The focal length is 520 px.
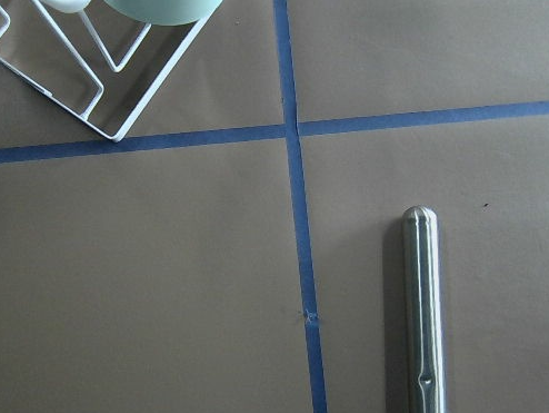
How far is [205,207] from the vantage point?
361mm

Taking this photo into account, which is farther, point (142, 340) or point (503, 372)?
point (503, 372)

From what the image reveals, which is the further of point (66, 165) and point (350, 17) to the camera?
point (350, 17)

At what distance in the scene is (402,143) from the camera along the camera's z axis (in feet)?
1.232

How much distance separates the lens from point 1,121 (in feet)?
1.146

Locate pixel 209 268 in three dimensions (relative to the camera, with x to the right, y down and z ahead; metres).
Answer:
(-0.045, 0.044, 0.359)

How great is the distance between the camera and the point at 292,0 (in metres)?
0.372

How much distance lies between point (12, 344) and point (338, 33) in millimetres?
313

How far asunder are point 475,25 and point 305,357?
10.65 inches

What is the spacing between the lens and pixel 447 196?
1.238 ft

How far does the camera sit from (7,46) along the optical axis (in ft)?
1.152

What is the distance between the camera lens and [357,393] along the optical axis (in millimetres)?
366

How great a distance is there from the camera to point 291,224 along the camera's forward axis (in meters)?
0.366

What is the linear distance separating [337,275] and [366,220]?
0.144ft

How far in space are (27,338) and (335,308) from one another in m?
0.213

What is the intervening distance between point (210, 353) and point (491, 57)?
0.966ft

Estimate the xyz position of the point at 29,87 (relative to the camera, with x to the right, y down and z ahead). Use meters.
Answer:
(-0.168, -0.082, 0.352)

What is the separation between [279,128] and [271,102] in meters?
0.019

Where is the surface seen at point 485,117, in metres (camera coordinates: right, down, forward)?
(0.153, -0.065, 0.382)

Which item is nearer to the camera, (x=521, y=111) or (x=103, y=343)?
(x=103, y=343)

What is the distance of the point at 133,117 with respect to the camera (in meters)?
0.355
